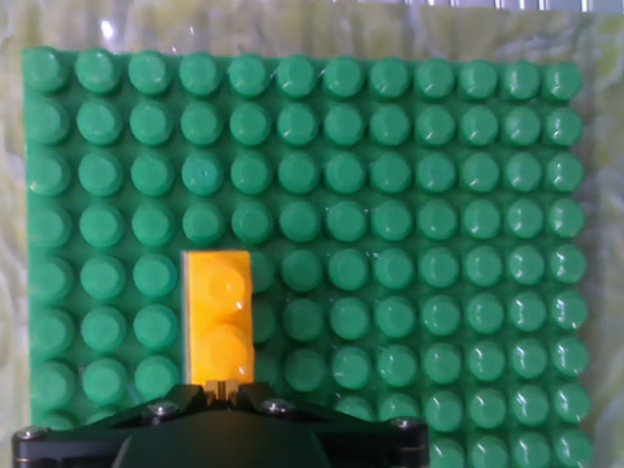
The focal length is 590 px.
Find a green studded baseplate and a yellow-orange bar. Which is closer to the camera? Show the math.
Green studded baseplate: at (385, 170), depth ≈ 38.7 cm
Yellow-orange bar: at (217, 271), depth ≈ 27.6 cm
Comparison: 27.6 < 38.7
Closer: yellow-orange bar
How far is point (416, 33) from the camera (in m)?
0.460
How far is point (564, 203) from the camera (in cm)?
40.9
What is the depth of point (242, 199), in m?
0.379
